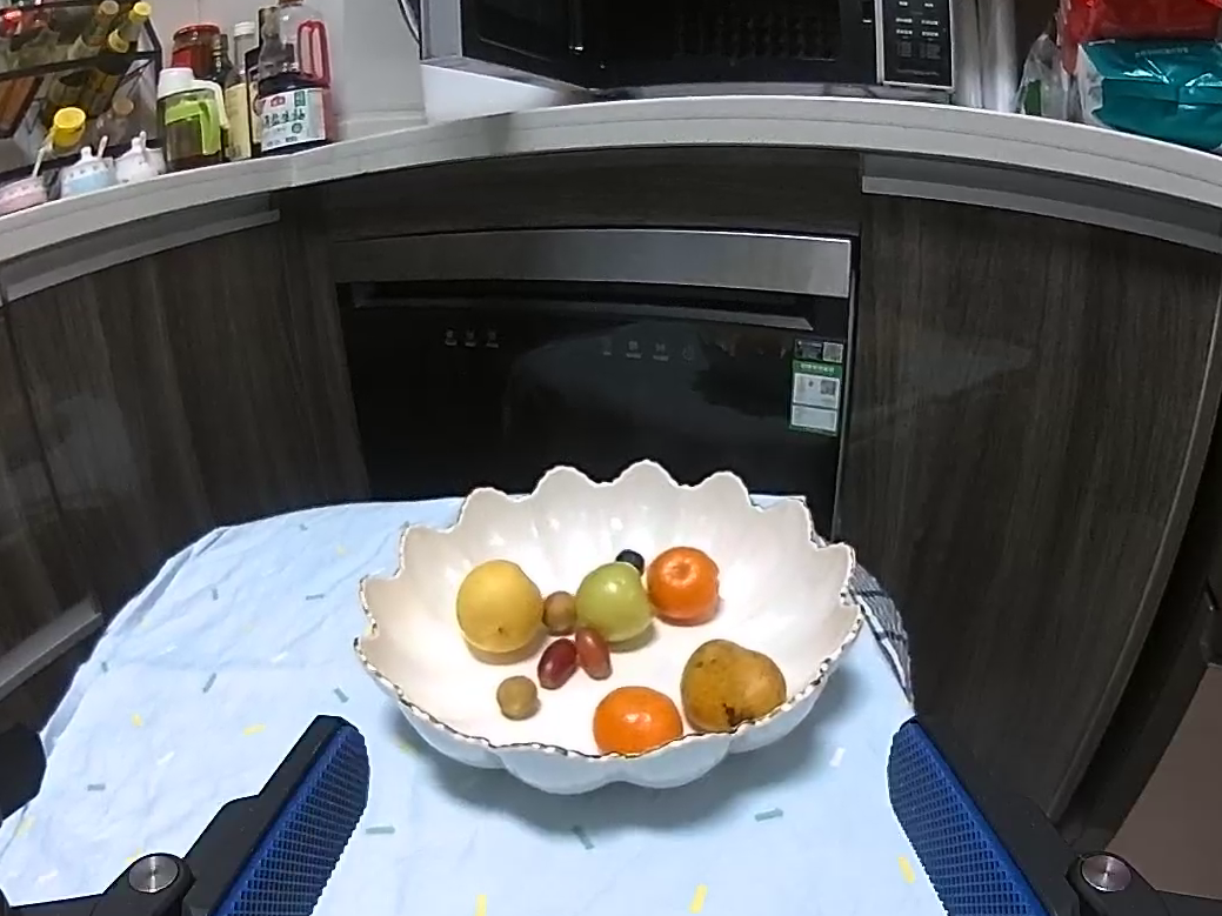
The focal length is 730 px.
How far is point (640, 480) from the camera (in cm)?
52.8
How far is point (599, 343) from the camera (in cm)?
68.7
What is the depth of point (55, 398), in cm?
52.5
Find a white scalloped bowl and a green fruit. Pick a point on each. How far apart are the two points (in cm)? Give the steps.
White scalloped bowl: pixel (789, 603), depth ≈ 44.3 cm
Green fruit: pixel (613, 603), depth ≈ 42.8 cm
Gap in the image plane ≈ 10.9 cm
Depth gap = 44.3 − 42.8 = 1.5 cm
Straight-line distance = √(gap in the image plane² + depth gap²) = √(10.9² + 1.5²) = 11.0 cm
